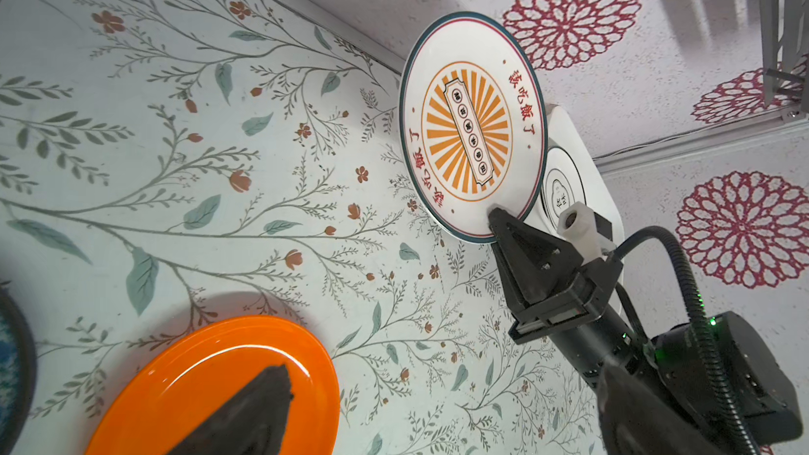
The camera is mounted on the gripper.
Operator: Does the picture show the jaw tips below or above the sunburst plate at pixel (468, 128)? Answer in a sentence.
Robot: In the picture, the jaw tips are below the sunburst plate at pixel (468, 128).
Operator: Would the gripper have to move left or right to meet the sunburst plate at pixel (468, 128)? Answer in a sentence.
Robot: To grasp the sunburst plate at pixel (468, 128), the jaws have to slide right.
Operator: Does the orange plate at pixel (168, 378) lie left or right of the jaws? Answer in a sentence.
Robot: Aligning the TCP with the orange plate at pixel (168, 378) requires a shift to the left.
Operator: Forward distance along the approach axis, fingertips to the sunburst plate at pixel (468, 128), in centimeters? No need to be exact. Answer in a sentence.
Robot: Only counting the approach direction, the sunburst plate at pixel (468, 128) is forward of the fingertip plane by 22 cm.
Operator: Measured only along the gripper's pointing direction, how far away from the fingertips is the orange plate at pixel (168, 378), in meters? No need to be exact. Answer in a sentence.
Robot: Looking down the gripper's axis, the fingertips are behind the orange plate at pixel (168, 378) by 0.08 m.
